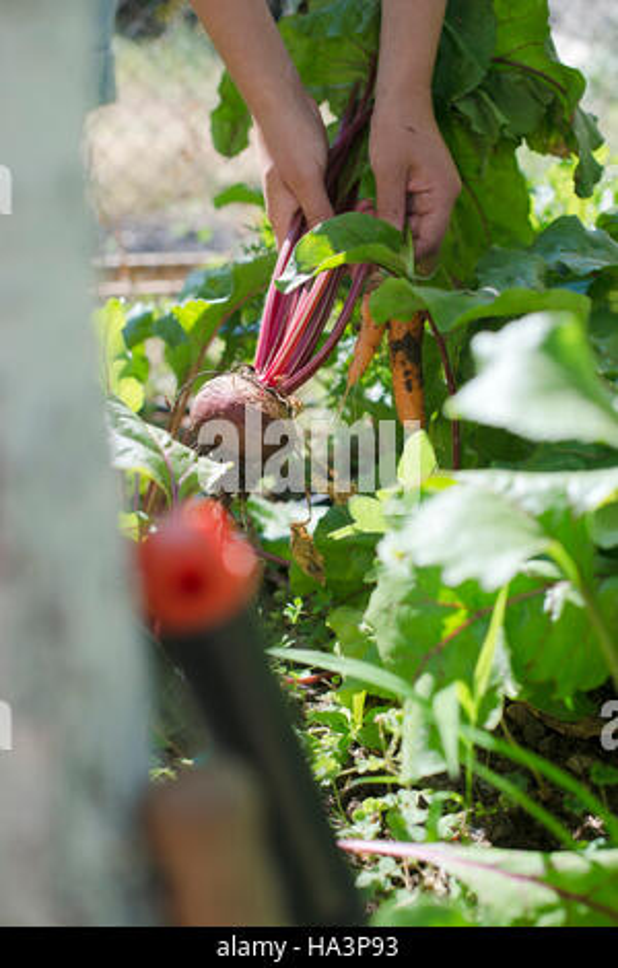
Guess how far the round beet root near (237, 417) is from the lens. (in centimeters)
135.1 centimeters
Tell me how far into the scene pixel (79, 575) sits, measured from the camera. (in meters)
0.742 meters
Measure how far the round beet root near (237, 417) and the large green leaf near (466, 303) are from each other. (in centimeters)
29.4 centimeters
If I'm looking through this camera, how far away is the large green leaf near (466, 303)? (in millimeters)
1135 millimeters
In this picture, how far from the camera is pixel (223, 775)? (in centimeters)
74.4 centimeters
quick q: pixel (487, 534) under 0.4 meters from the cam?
no
